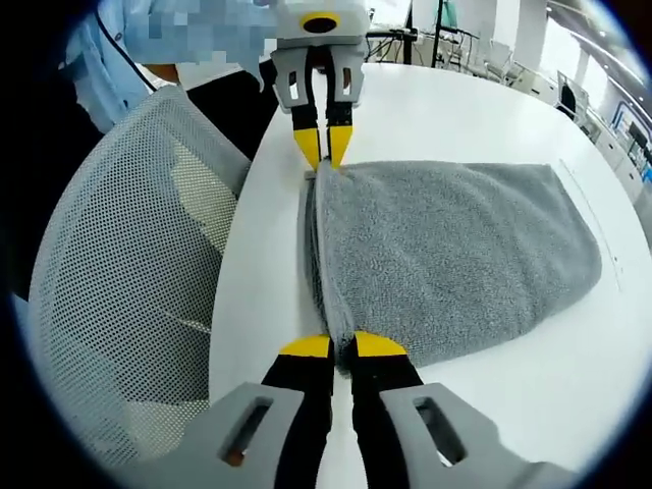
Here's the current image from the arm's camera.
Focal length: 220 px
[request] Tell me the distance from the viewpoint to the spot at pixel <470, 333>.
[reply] 0.116 m
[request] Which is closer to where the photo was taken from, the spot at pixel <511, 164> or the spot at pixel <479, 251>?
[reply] the spot at pixel <479, 251>
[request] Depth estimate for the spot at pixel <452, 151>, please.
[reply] 0.232 m
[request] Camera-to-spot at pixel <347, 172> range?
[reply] 0.200 m
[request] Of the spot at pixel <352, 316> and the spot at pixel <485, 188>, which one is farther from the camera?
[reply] the spot at pixel <485, 188>
